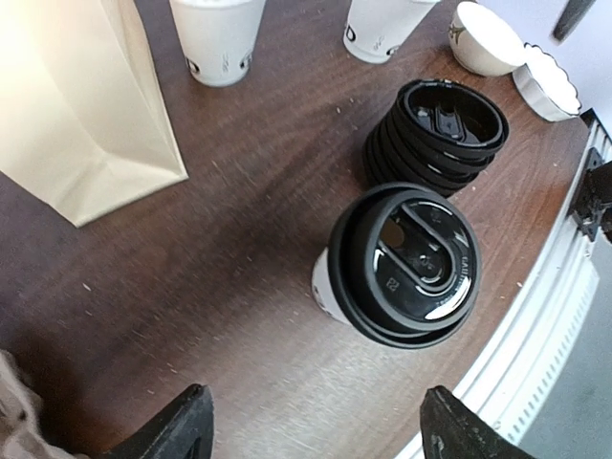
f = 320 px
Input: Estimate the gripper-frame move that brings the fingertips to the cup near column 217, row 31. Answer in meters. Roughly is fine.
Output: 0.08 meters left, 0.15 meters up and 0.19 meters forward
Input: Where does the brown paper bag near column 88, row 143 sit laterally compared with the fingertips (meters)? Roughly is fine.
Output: 0.16 meters left
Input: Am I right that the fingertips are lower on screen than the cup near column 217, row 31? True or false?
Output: true
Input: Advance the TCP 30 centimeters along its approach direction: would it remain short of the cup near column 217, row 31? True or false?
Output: false
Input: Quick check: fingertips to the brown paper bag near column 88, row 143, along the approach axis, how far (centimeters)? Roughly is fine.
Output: 12 centimeters
